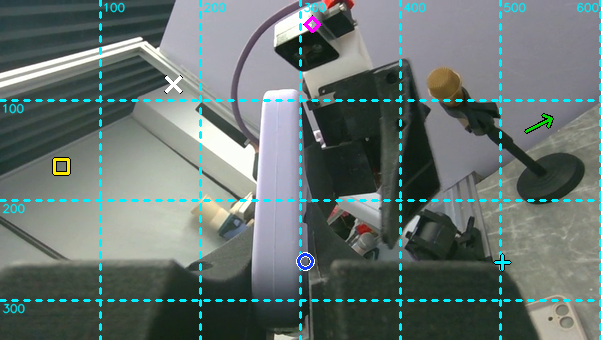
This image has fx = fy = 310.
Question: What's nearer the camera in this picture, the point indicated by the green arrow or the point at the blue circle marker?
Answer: The nearer one is the point at the blue circle marker.

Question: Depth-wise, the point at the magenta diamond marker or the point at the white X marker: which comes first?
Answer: Looks like the point at the magenta diamond marker.

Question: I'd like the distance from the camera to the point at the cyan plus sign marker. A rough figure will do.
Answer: The depth is 53 cm.

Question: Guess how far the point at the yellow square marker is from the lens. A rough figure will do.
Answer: Maybe 266 cm.

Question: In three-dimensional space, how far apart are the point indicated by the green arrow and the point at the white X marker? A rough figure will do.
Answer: I'd say 377 cm.

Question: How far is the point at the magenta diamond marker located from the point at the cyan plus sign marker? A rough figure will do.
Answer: It comes to 53 cm.

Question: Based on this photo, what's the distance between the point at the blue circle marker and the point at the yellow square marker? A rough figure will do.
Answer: That's roughly 336 cm.

